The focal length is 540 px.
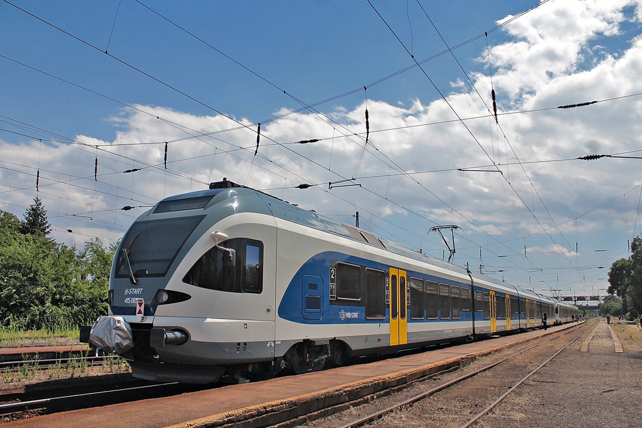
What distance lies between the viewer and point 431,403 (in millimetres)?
9930

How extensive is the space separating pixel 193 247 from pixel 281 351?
2847 millimetres

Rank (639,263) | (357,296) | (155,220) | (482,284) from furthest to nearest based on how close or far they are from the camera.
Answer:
(639,263), (482,284), (357,296), (155,220)

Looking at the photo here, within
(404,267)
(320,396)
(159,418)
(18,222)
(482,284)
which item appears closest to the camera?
(159,418)

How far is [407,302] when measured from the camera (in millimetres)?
16625

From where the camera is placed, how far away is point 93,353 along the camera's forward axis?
55.1 ft

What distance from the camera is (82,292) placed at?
79.4 feet

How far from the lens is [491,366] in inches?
618

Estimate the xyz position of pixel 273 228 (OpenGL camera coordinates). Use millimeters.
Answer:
(-914, -278, -10336)

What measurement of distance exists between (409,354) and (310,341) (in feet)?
24.9

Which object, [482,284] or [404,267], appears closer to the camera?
[404,267]

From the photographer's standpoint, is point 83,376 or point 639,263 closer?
point 83,376

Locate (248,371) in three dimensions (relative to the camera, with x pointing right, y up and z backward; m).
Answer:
(-1.37, -2.98, -10.15)

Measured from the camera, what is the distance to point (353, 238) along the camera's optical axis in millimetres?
14336

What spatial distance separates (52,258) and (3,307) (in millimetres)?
2841

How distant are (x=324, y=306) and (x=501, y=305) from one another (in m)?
22.2

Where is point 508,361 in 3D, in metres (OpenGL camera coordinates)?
(6.16, -4.87, -17.61)

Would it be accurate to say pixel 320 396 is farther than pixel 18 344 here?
No

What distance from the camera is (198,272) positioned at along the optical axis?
29.2ft

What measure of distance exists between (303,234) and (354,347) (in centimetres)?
361

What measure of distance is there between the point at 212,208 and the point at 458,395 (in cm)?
624

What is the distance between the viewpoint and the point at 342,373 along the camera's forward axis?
11133mm

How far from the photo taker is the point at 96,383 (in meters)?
10.1
